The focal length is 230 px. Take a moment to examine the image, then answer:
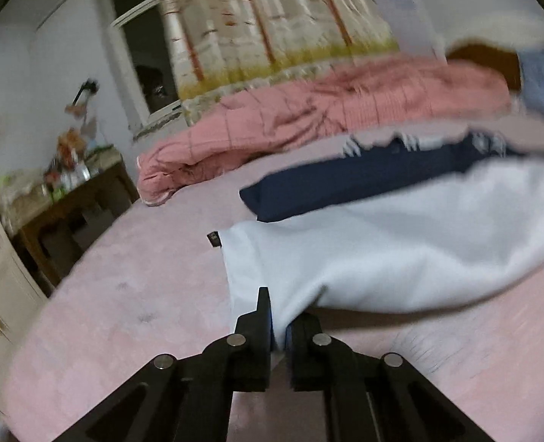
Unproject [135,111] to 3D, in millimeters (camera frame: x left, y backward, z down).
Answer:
(957, -1313, -785)

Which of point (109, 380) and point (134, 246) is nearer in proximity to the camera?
point (109, 380)

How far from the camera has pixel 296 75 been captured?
1.107m

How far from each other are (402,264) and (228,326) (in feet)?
0.458

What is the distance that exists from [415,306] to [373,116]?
732 millimetres

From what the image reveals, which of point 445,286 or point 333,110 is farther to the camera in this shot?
point 333,110

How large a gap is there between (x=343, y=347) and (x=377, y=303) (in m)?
0.046

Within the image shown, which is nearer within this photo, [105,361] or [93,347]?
[105,361]

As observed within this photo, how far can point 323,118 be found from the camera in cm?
72.1

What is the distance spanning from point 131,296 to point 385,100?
0.850 meters

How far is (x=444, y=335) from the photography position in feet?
0.319

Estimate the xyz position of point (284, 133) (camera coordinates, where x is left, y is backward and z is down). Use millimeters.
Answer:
(-38, -686, -268)

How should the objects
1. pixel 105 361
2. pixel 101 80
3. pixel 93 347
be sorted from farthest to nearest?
pixel 101 80 > pixel 93 347 > pixel 105 361

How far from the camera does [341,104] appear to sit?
716 millimetres

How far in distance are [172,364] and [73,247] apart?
154.9 centimetres

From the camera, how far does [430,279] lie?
98mm

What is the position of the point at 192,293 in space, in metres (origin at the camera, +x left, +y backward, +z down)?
(0.083, -0.227, 0.075)

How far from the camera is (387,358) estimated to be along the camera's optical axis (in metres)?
0.060

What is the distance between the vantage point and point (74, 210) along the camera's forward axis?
2.860 feet

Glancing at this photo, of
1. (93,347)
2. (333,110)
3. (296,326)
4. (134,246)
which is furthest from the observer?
(333,110)

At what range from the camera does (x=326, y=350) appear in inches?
2.65

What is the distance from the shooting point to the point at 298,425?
0.090 m

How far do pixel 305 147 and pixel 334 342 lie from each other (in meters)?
0.659
